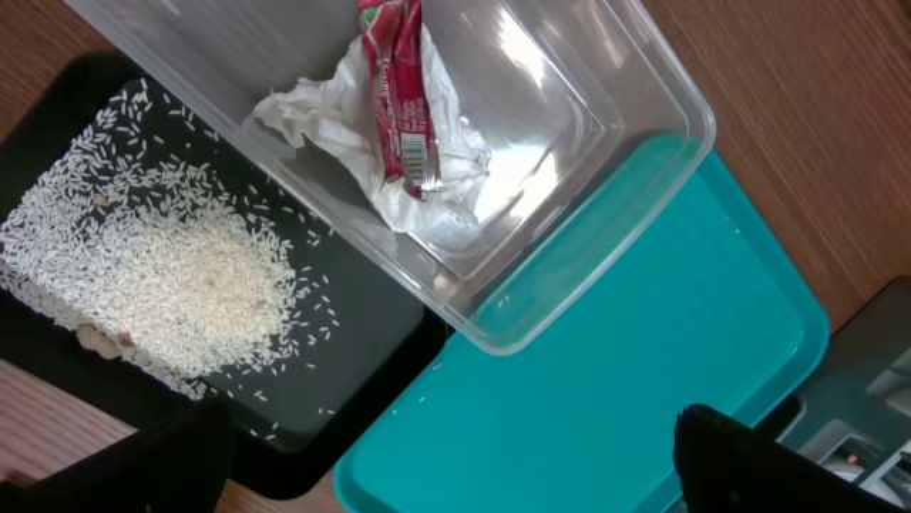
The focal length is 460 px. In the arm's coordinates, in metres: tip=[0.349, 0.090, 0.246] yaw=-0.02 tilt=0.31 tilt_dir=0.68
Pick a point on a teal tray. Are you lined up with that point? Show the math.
Teal tray: pixel (530, 432)
Spot straight below the gripper: (377, 222)
Offset right in the picture ~ 0.129 m
Offset up in the picture ~ -0.198 m
Picture right, in the arm's axes = (cos(yaw), sin(yaw)) = (cos(-0.02), sin(-0.02)) = (1.000, -0.020)
Picture up, in the arm's axes = (-sin(yaw), cos(yaw)) = (0.020, 1.000)
Move = offset right * picture right + offset up * picture up = 0.129 * (1.000, -0.020) + (-0.198) * (0.020, 1.000) = (0.125, -0.201) m
Goal = tip + move = (0.349, 0.090) + (0.125, -0.201) = (0.474, -0.111) m
Length of the move = sqrt(0.125**2 + (-0.201)**2) = 0.237 m
Lined up (within 0.02 m)? 0.237 >= 0.02, so no
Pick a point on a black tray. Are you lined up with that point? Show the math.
Black tray: pixel (279, 468)
Spot straight below the gripper: (377, 222)
Offset right in the picture ~ -0.081 m
Offset up in the picture ~ -0.194 m
Picture right, in the arm's axes = (cos(yaw), sin(yaw)) = (cos(-0.02), sin(-0.02)) = (1.000, -0.020)
Picture up, in the arm's axes = (-sin(yaw), cos(yaw)) = (0.020, 1.000)
Move = offset right * picture right + offset up * picture up = -0.081 * (1.000, -0.020) + (-0.194) * (0.020, 1.000) = (-0.085, -0.192) m
Goal = tip + move = (0.349, 0.090) + (-0.085, -0.192) = (0.264, -0.102) m
Length of the move = sqrt((-0.085)**2 + (-0.192)**2) = 0.210 m
Lined up (within 0.02 m)? 0.210 >= 0.02, so no
